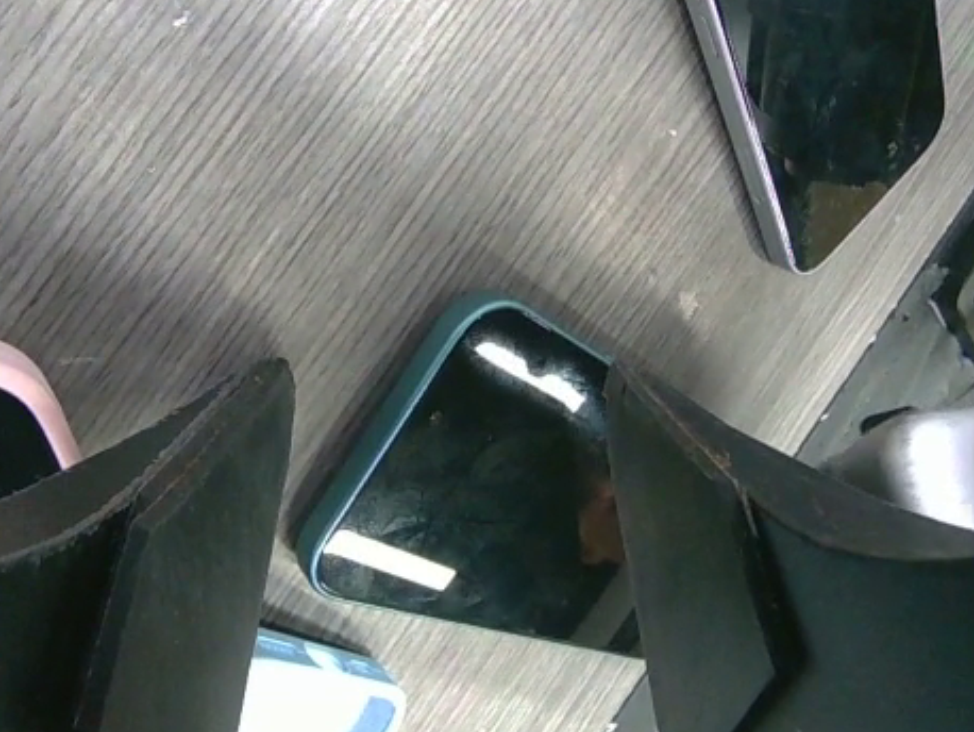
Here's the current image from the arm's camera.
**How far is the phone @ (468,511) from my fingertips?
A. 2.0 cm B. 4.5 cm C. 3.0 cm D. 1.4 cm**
B

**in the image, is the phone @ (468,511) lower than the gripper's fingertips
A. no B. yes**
B

